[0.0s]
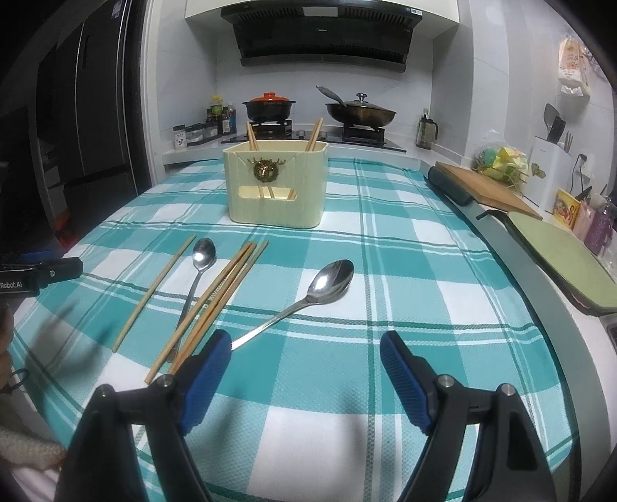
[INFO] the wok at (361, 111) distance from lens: 79cm
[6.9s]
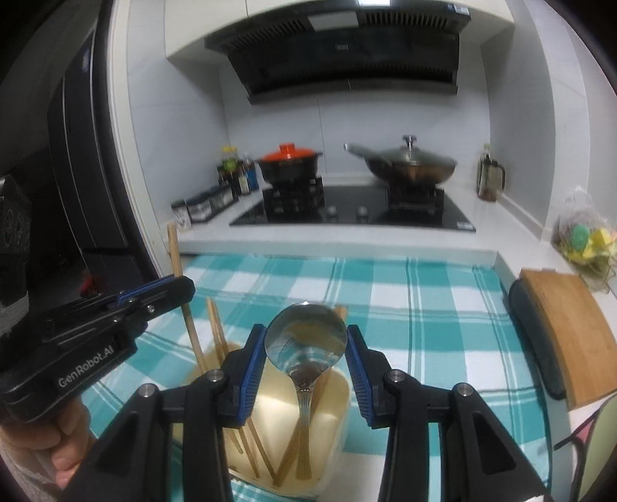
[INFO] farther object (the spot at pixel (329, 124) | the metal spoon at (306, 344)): the spot at pixel (329, 124)
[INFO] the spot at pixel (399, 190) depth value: 69cm
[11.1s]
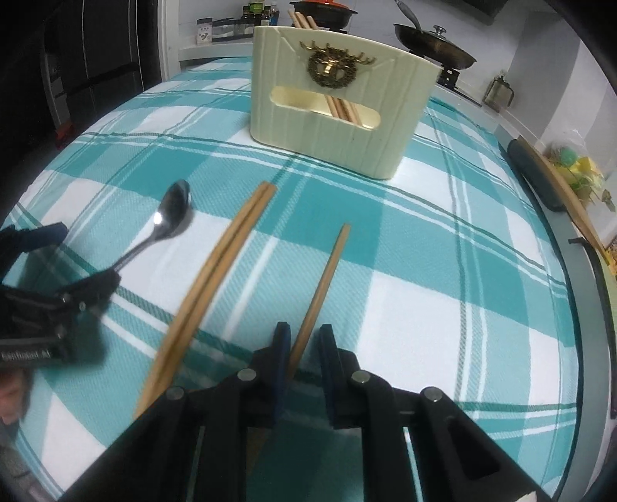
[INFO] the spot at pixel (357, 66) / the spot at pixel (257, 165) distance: 12cm
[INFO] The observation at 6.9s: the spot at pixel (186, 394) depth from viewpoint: 7cm
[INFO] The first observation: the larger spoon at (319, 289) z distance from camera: 25cm
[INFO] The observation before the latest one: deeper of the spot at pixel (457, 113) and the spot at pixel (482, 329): the spot at pixel (457, 113)
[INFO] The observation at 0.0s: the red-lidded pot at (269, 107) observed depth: 86cm
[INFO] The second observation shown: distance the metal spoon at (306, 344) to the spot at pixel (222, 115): 123cm
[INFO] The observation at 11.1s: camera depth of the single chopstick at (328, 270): 15cm
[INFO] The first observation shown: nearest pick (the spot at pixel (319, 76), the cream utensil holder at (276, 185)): the cream utensil holder at (276, 185)
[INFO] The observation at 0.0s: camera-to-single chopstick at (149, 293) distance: 24cm
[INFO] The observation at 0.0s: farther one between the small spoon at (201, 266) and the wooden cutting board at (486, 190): the wooden cutting board
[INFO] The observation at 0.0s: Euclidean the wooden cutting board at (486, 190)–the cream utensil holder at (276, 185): 47cm
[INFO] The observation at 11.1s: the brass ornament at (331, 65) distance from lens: 13cm
